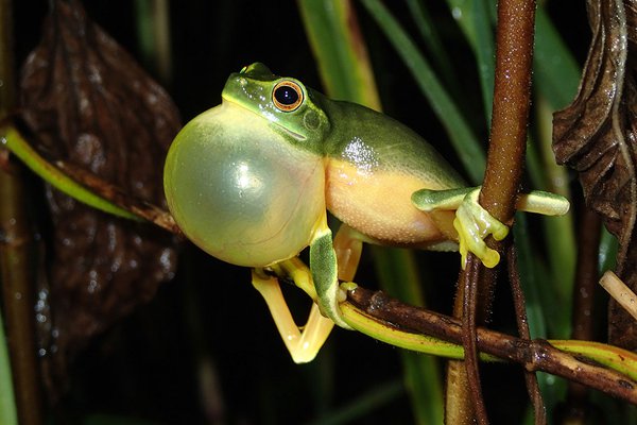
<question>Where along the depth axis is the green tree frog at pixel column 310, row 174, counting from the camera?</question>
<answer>17.5 centimetres</answer>
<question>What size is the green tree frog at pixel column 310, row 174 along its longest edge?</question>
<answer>5.4 centimetres</answer>
